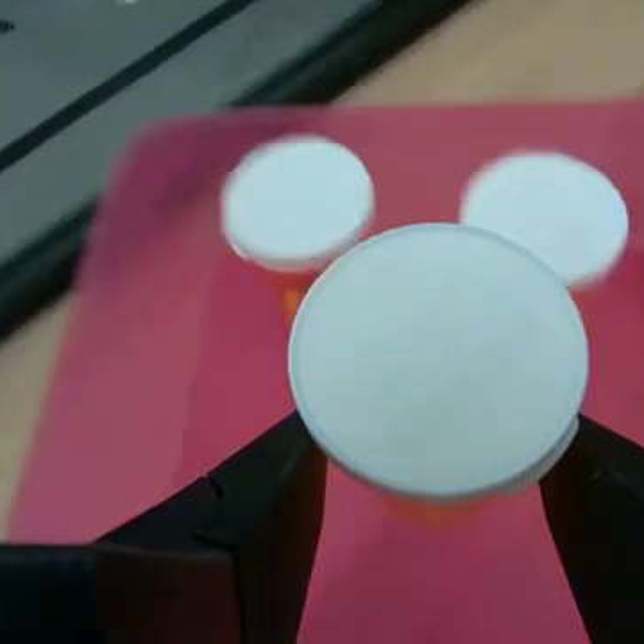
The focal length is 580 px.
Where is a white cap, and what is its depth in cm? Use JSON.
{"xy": [439, 347], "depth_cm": 7.9}
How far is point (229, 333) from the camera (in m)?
0.224
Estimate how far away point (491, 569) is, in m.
0.177
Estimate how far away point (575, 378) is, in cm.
7.6
